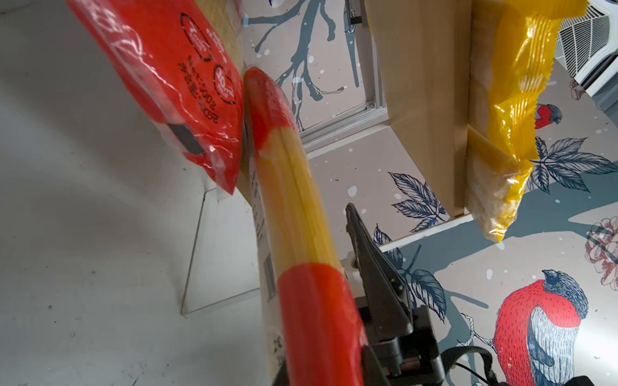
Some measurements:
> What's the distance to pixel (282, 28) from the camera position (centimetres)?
61.8 centimetres
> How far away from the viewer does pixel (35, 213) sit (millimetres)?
227 millimetres
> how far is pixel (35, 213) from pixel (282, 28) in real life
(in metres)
0.548 metres
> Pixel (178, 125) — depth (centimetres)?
12.2 centimetres
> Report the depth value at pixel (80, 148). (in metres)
0.287 metres
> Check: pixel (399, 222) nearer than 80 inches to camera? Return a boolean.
True
